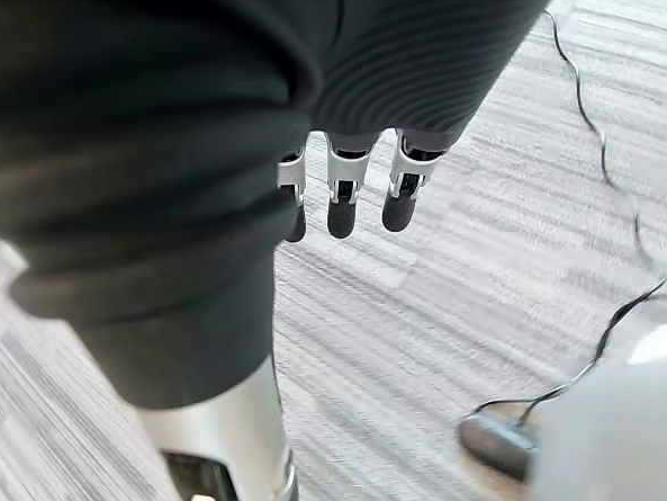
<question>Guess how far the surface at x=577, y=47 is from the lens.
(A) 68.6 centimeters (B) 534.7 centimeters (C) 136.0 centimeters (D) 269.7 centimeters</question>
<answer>A</answer>
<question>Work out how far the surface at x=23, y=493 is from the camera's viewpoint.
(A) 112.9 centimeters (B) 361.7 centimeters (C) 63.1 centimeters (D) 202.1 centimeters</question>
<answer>C</answer>
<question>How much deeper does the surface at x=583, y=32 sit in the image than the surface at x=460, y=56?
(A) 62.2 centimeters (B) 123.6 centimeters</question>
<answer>A</answer>
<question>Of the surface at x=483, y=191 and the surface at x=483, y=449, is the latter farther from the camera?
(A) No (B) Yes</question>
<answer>A</answer>
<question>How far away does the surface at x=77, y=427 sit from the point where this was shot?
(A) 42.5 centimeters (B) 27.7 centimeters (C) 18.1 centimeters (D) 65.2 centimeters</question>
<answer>D</answer>
